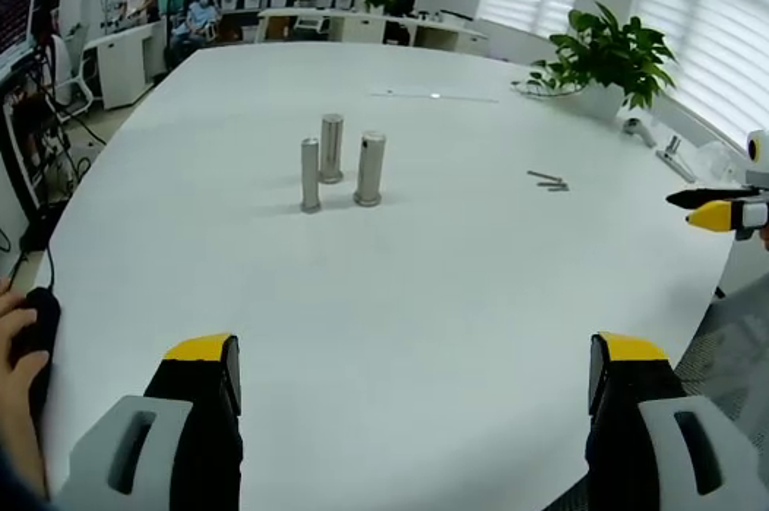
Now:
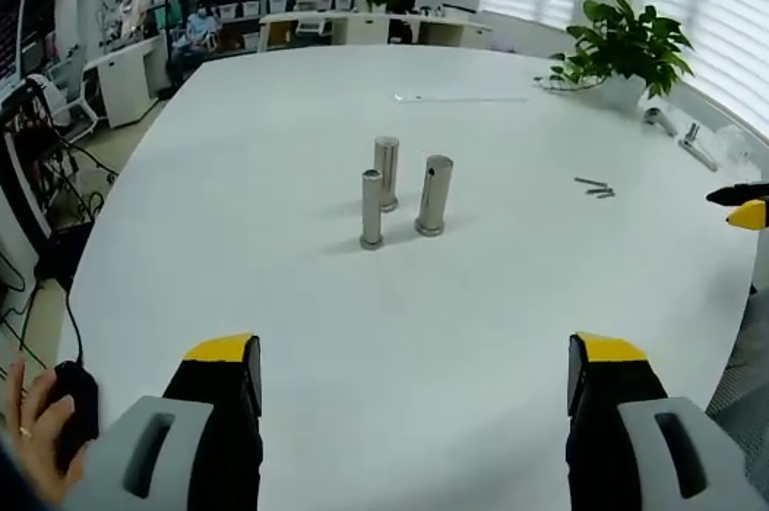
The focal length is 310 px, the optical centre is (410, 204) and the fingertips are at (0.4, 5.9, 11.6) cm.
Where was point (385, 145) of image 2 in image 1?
[330, 121]
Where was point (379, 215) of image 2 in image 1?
[317, 183]
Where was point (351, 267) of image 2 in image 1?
[286, 227]
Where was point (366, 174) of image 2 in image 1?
[304, 143]
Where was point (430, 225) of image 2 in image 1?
[366, 196]
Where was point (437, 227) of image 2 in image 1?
[373, 198]
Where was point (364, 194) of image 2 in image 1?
[303, 163]
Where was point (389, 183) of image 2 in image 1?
[334, 157]
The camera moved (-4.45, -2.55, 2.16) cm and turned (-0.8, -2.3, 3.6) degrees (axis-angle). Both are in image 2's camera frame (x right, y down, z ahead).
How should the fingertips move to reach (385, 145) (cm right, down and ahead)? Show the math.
Same point in image 1: (330, 121)
Lens distortion: too large to triangulate
Estimated depth ≈ 23.9 cm
Right of the camera ≈ -2.0 cm
Down from the camera ≈ -4.7 cm
From the fingertips = (right, down, depth) - fingertips = (-2.0, -4.7, 23.9) - (0.4, 5.9, 11.6) = (-2.4, -10.6, 12.3) cm
Is that point where the fingertips would close? no
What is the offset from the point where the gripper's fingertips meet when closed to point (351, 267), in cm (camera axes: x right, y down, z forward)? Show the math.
Same point in image 1: (286, 227)
Lens distortion: too large to triangulate
Estimated depth ≈ 22.0 cm
Right of the camera ≈ -4.3 cm
Down from the camera ≈ 4.6 cm
From the fingertips = (right, down, depth) - fingertips = (-4.3, 4.6, 22.0) - (0.4, 5.9, 11.6) = (-4.7, -1.3, 10.4) cm
Is that point where the fingertips would close? no
